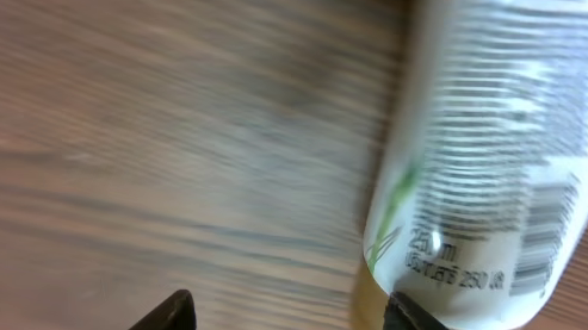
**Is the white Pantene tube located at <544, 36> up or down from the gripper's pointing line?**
The gripper should go up.

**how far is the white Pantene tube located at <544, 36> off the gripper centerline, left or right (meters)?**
My estimate is 0.061 meters to the right.

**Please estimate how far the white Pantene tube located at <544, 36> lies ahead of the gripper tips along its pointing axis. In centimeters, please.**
That'd be 2.4 centimeters.

